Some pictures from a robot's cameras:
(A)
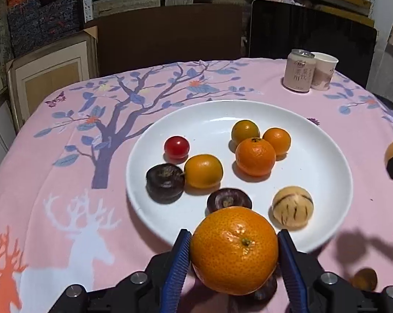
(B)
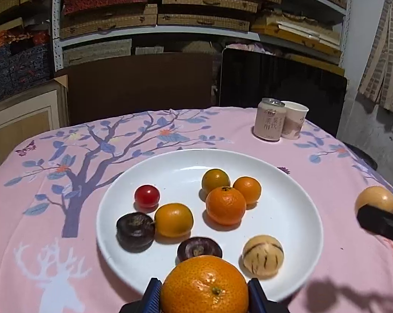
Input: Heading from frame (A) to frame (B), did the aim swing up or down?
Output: up
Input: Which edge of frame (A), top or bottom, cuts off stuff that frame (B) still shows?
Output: top
